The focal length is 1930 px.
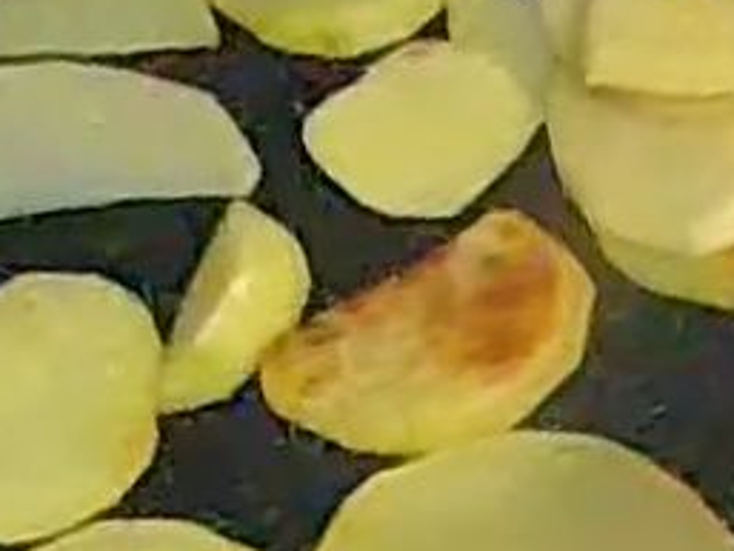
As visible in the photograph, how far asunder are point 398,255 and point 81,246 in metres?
0.053

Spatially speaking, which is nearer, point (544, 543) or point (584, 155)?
point (544, 543)

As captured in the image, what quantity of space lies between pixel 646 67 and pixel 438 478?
0.303ft

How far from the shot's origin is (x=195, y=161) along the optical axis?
351 millimetres

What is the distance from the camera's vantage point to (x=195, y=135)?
355 mm

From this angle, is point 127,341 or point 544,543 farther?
point 127,341

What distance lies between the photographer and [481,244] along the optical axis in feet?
1.082

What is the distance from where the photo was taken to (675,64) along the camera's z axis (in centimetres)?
34.9

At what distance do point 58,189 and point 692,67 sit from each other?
114mm

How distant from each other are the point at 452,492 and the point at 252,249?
6.2cm

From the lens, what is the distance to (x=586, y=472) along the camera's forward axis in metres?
0.301

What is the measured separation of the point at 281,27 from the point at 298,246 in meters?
0.054

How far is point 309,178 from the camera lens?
1.134 feet

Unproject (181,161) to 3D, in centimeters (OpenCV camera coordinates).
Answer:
(-3.2, -2.0, 35.0)

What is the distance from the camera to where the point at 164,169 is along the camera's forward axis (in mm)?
349

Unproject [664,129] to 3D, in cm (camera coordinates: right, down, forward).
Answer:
(5.3, -2.6, 34.0)

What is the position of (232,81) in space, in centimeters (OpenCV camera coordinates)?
(-2.4, -3.6, 36.4)

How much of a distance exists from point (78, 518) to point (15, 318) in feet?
0.128

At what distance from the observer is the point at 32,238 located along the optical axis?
34.0 cm

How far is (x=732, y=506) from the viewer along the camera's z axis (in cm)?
29.8
